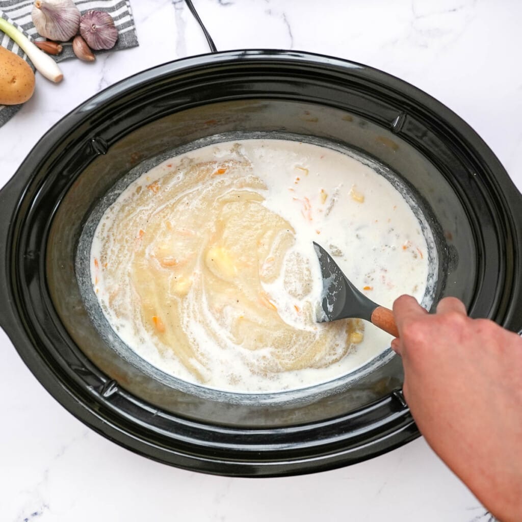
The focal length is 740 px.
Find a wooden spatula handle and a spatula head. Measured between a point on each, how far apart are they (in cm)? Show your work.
Wooden spatula handle: at (385, 320), depth ≈ 48.8 cm
Spatula head: at (340, 292), depth ≈ 53.0 cm
Offset across the image ≈ 3.0 cm
Depth offset = 53.0 - 48.8 = 4.2 cm
Total distance = √(offset across the image² + depth offset²) = √(3.0² + 4.2²) = 5.2 cm
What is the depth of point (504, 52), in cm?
54.5
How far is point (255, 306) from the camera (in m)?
0.553
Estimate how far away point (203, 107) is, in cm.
50.7
